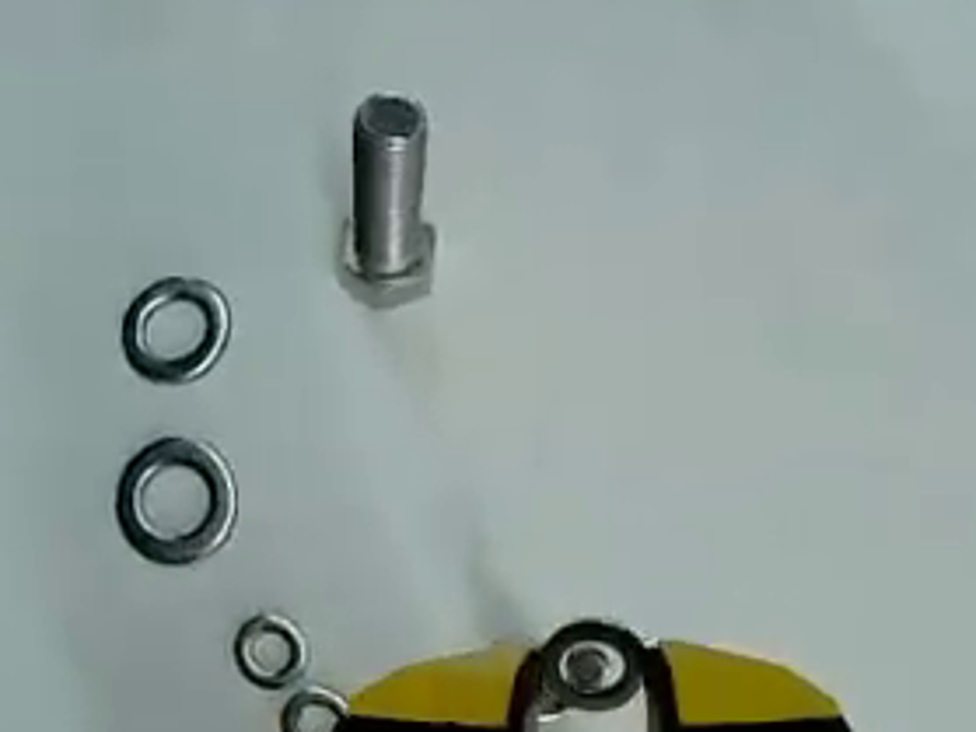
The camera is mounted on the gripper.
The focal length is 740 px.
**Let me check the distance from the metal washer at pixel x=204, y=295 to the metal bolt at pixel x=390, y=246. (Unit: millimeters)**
63 mm

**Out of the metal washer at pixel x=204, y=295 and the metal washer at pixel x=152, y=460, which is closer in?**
the metal washer at pixel x=152, y=460

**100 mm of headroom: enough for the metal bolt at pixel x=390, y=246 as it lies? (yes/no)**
yes

